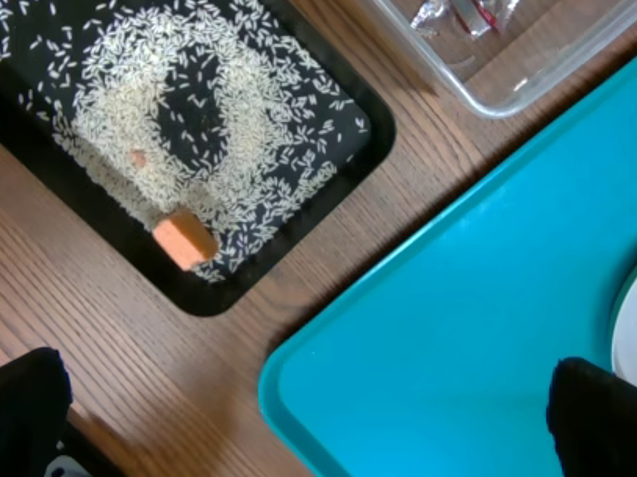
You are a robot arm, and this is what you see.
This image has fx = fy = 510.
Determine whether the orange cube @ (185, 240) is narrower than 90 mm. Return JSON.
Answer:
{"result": true}
